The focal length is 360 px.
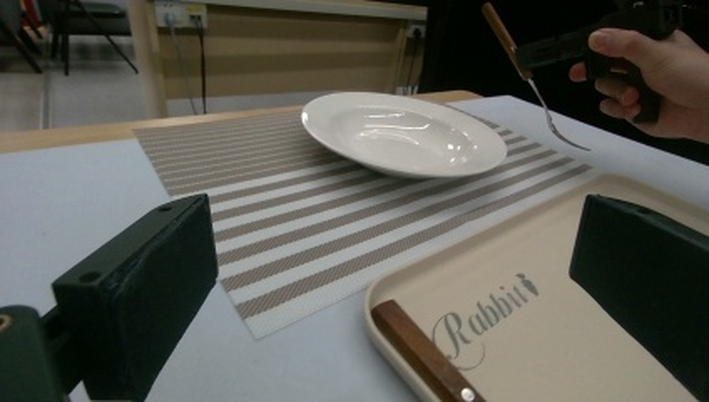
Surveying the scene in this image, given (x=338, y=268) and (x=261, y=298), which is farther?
(x=338, y=268)

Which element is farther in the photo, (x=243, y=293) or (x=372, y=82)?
(x=372, y=82)

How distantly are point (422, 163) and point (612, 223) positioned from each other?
313 mm

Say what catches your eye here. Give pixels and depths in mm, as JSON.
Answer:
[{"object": "fork", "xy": [505, 39], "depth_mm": 406}]

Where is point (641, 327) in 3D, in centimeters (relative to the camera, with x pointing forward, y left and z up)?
(7.8, -6.2, -2.7)

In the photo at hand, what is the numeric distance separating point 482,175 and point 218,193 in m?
0.268

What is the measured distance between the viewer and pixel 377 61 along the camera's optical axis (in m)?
1.934

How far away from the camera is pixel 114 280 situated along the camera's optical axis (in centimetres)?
5.7

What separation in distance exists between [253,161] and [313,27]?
58.39 inches

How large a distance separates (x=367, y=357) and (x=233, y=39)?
1.548 m

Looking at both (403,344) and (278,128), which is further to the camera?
(278,128)

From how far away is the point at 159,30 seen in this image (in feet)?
4.273

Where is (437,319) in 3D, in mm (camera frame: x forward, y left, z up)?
(211, -48, -69)

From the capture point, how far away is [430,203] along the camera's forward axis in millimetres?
326

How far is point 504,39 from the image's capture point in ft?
1.335

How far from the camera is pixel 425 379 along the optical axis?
6.65 inches

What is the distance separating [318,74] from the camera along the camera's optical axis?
5.792 feet

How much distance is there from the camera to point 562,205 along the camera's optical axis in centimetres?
34.7
